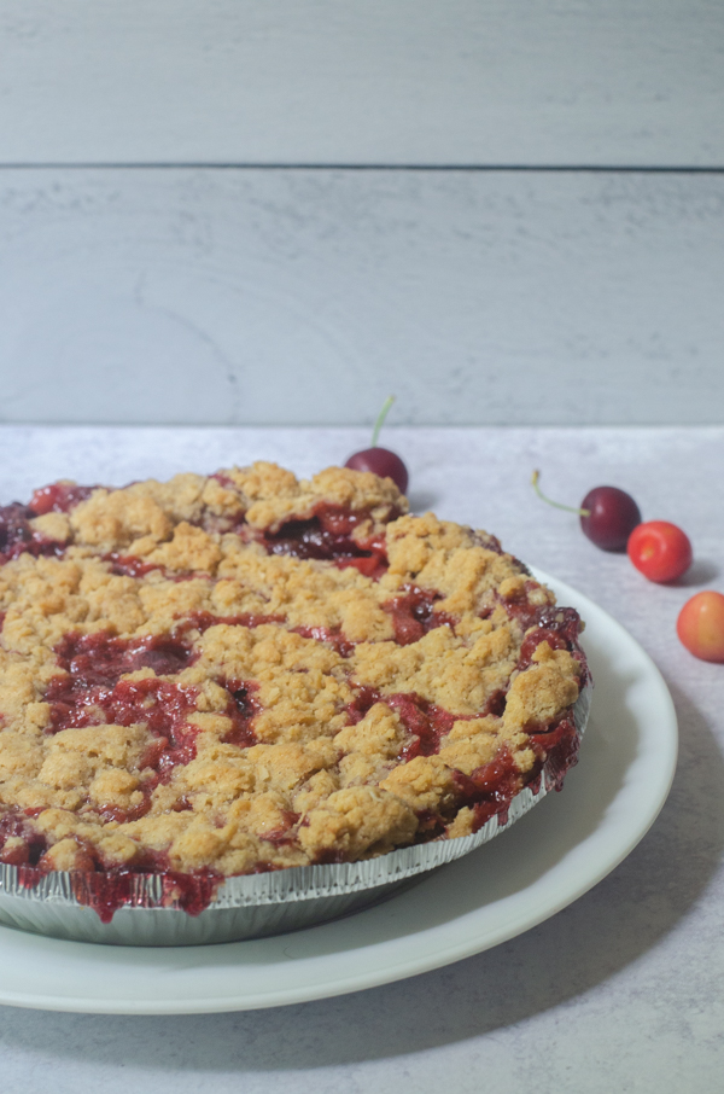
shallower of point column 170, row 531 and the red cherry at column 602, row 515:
Point column 170, row 531.
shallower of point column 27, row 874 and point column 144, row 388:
Point column 27, row 874.
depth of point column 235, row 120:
604 millimeters.
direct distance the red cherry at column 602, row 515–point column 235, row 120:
203 millimeters.
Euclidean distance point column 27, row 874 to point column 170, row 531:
147 millimeters.
